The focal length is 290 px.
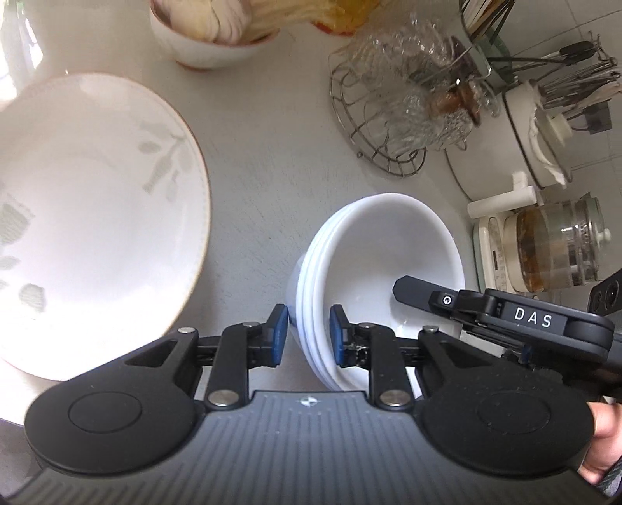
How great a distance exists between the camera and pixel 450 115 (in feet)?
0.779

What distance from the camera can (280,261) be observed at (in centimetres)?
24.0

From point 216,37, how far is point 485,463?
246mm

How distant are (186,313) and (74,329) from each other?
8.5 centimetres

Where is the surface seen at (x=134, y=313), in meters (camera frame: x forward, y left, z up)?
(0.156, 0.112, -0.044)

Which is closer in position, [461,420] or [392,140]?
[461,420]

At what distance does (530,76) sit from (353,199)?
1.545 ft

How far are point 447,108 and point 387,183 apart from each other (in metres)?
0.120

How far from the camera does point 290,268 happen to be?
0.244 meters

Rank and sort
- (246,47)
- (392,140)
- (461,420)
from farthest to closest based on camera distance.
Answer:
(392,140) > (246,47) > (461,420)

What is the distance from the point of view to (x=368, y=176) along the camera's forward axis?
315 mm

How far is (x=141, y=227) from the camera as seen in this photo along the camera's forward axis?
171mm

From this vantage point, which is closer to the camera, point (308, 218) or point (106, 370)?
point (106, 370)

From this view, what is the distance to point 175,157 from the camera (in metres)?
0.162

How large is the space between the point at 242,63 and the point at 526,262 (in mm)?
505

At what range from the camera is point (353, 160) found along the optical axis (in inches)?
12.09

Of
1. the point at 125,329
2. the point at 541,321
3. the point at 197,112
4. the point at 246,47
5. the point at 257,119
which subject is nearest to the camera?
the point at 541,321

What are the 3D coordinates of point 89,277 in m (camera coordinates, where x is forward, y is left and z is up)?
(0.150, 0.145, -0.022)

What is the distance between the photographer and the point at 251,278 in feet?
0.734

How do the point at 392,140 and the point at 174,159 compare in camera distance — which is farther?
the point at 392,140

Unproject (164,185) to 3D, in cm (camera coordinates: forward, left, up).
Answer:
(16.5, 9.2, 3.7)

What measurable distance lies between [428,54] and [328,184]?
164 mm

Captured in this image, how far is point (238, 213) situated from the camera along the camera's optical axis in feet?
0.746
